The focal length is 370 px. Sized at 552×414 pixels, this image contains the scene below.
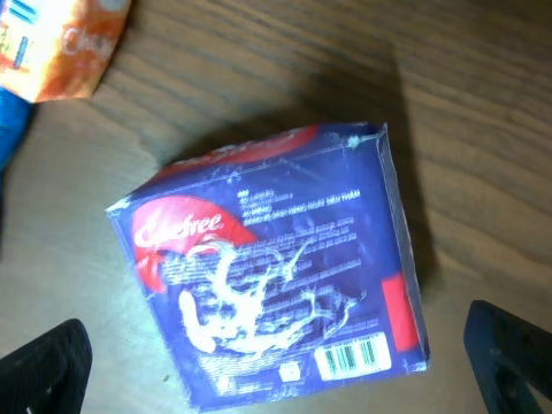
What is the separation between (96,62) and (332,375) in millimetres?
188

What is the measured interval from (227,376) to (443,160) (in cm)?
15.5

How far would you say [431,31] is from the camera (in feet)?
0.600

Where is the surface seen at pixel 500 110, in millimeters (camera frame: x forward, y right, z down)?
(191, 114, -49)

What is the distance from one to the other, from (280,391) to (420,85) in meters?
0.166

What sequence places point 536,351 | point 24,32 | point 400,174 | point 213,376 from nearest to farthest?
1. point 536,351
2. point 24,32
3. point 213,376
4. point 400,174

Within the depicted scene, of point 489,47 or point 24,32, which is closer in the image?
point 24,32

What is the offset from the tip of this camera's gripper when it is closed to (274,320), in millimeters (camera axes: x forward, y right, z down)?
(72, 2, 16)

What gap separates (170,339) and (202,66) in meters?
0.138

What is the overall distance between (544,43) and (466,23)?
0.127 ft

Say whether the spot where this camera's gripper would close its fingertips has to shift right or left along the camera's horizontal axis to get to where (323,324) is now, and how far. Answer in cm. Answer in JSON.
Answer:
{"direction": "right", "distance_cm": 2.4}

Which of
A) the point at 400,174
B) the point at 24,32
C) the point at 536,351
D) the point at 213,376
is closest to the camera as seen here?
the point at 536,351

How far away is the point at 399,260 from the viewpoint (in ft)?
0.518

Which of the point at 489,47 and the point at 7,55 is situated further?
the point at 489,47

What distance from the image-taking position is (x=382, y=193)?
0.150 m

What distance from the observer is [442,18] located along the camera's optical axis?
181mm

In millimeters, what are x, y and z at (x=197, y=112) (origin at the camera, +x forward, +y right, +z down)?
(202, -43, -52)

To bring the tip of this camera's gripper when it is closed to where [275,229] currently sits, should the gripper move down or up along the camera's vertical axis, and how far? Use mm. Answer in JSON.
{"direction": "up", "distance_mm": 25}

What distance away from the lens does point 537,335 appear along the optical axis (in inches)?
2.92

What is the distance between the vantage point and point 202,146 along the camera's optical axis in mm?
207

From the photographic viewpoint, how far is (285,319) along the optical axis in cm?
16.6

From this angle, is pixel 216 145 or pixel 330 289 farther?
pixel 216 145

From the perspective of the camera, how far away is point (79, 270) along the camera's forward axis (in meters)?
0.235

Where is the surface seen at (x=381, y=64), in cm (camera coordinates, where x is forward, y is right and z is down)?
(18.9, 5.3, -7.2)

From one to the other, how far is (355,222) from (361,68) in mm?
86

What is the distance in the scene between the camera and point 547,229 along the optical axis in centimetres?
20.7

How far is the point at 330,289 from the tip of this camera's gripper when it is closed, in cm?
7.1
